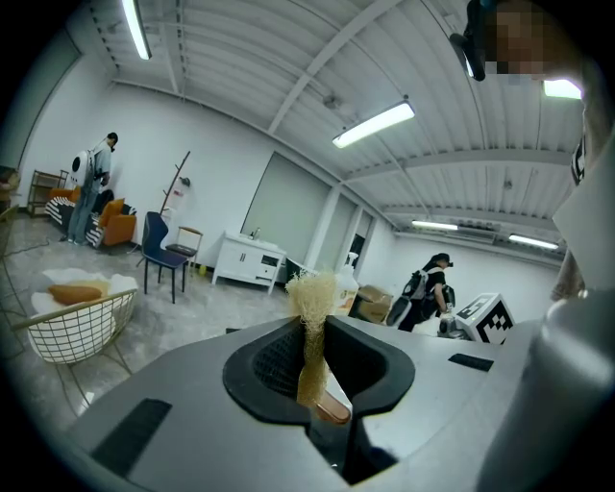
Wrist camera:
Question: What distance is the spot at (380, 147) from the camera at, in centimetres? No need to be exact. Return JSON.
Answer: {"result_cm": 204}

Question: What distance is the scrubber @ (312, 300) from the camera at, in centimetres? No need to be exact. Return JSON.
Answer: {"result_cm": 10}

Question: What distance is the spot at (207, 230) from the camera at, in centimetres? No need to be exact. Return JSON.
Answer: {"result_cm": 217}

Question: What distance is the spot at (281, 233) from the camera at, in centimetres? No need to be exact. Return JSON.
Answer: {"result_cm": 301}

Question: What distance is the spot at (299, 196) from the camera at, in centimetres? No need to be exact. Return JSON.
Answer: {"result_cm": 309}

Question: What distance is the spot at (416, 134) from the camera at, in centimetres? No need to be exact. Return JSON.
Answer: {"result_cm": 145}

